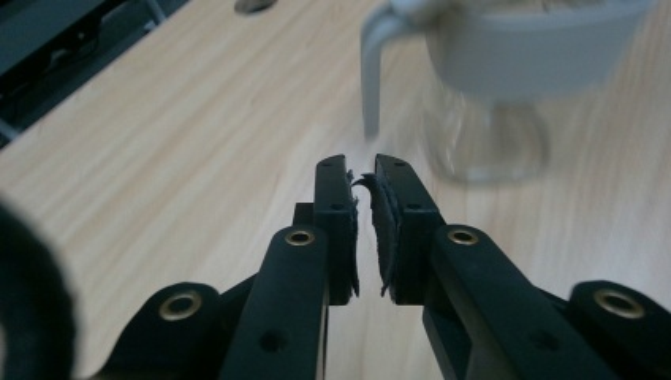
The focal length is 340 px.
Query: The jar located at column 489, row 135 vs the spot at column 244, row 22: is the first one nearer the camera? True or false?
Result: True.
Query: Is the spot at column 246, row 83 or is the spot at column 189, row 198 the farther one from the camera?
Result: Of the pair the spot at column 246, row 83 and the spot at column 189, row 198, the one farther out is the spot at column 246, row 83.
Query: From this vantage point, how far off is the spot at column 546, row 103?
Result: From where the picture was taken, the spot at column 546, row 103 is about 224 mm away.
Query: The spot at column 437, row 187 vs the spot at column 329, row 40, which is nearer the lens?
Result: Of the spot at column 437, row 187 and the spot at column 329, row 40, the shallower in depth is the spot at column 437, row 187.
